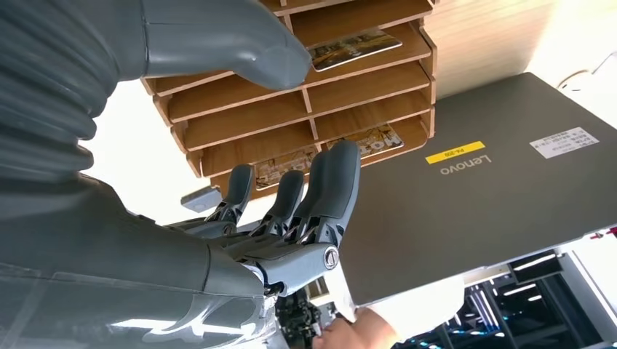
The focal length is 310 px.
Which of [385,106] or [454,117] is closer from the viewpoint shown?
[385,106]

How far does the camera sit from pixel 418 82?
0.799 feet

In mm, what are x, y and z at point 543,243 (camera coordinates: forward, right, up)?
(285, 216, -60)

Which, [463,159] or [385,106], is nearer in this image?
[385,106]

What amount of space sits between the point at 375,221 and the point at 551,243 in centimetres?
16.1

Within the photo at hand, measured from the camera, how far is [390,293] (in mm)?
288

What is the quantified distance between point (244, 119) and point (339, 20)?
0.328 ft

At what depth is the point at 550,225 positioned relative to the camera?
11.61 inches

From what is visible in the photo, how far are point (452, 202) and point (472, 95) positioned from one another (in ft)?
0.646

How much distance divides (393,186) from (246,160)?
0.632 ft

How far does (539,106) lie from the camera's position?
0.403 metres

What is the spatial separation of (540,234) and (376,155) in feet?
0.610

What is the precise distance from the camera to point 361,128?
0.253 meters

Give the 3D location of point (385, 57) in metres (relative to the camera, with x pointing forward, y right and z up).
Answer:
(0.226, 0.057, 0.088)

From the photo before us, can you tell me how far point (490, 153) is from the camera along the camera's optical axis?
37.1 cm

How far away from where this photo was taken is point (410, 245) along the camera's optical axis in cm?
31.6

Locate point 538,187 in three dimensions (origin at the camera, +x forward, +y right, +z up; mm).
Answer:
(325, 241, -10)

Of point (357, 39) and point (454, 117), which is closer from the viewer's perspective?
point (357, 39)

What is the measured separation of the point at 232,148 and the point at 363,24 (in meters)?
0.137

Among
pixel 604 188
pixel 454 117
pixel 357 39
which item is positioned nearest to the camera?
pixel 357 39

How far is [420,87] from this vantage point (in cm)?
24.4

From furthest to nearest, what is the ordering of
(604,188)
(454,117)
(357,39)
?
(454,117)
(604,188)
(357,39)

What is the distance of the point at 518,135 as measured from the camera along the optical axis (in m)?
0.379
